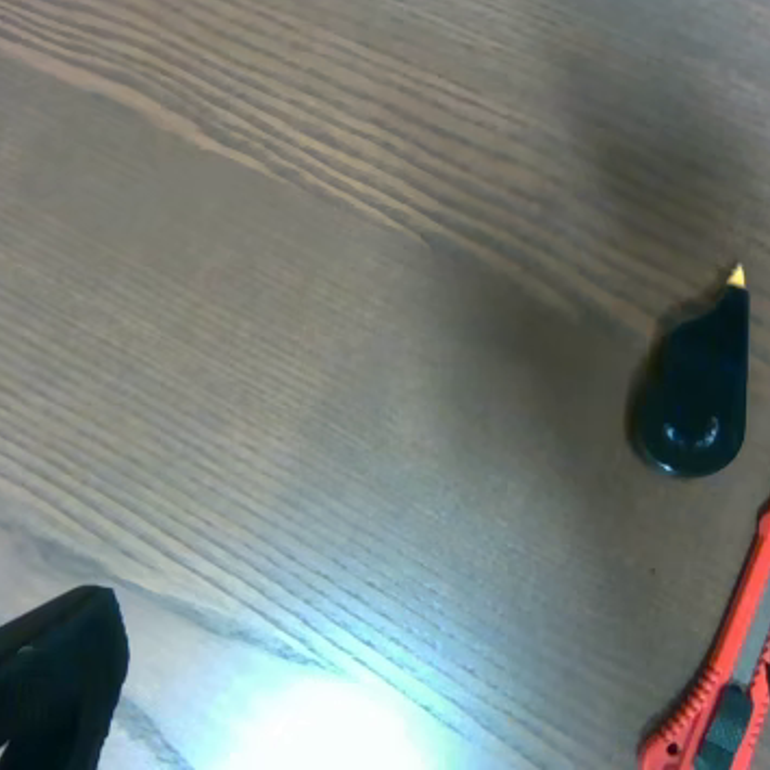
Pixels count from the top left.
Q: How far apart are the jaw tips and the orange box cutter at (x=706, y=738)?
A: Approximately 231mm.
